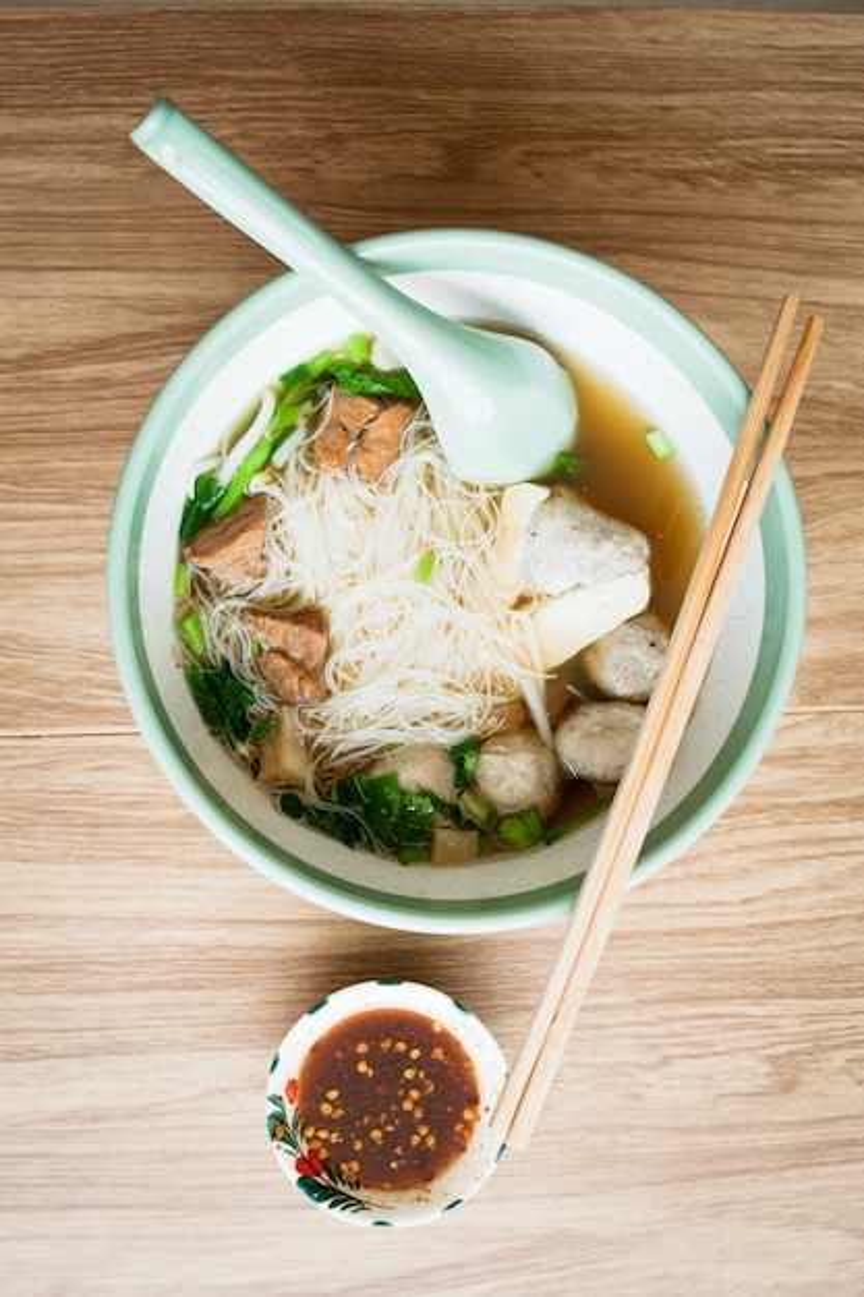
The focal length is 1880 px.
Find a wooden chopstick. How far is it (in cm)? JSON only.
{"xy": [659, 726], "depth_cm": 48.2}
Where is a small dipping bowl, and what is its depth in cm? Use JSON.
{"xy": [303, 1123], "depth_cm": 54.7}
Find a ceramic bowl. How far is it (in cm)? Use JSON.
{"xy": [606, 349], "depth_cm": 51.0}
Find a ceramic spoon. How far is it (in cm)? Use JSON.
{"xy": [440, 355], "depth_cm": 48.8}
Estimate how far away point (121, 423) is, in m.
0.553
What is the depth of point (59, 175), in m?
0.555
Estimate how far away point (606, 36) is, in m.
0.558
